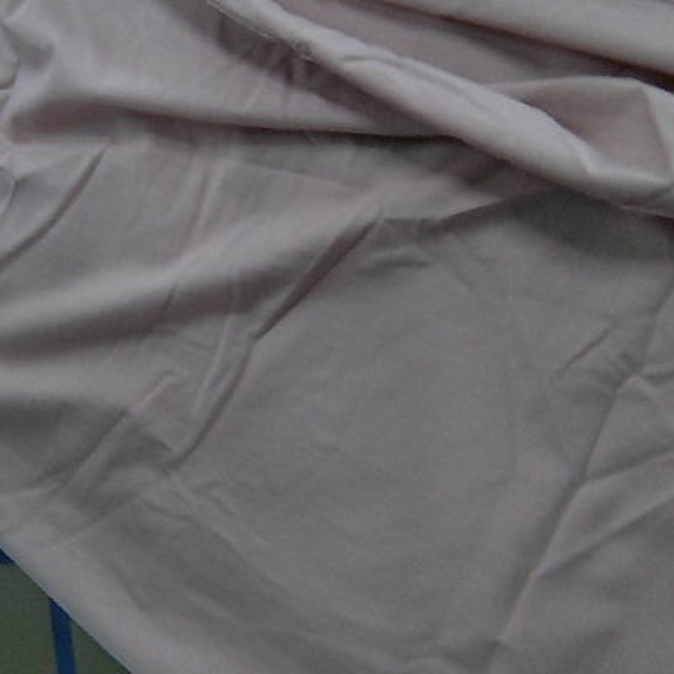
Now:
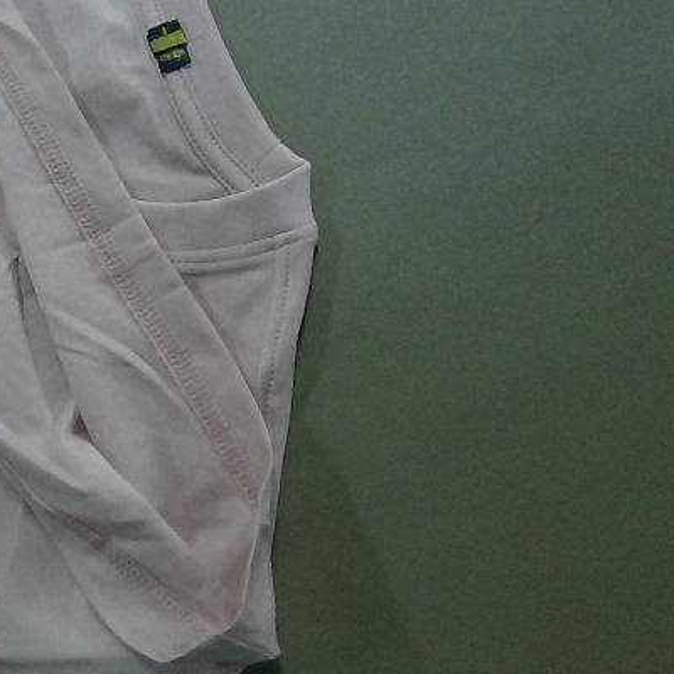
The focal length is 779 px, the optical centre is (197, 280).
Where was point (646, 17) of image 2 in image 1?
out of view
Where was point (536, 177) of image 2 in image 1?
out of view
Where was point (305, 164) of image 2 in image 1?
out of view
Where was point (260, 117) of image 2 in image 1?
out of view
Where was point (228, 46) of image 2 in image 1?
out of view
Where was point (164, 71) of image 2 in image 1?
out of view
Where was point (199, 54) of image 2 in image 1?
out of view
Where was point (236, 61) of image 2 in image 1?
out of view
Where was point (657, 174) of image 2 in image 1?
out of view
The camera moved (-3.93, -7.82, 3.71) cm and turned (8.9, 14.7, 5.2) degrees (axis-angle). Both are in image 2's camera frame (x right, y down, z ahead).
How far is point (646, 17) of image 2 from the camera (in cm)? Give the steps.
In image 1: out of view, so can't triangulate
Depth: about 23.0 cm
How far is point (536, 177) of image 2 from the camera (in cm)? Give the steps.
In image 1: out of view, so can't triangulate
Depth: about 23.2 cm
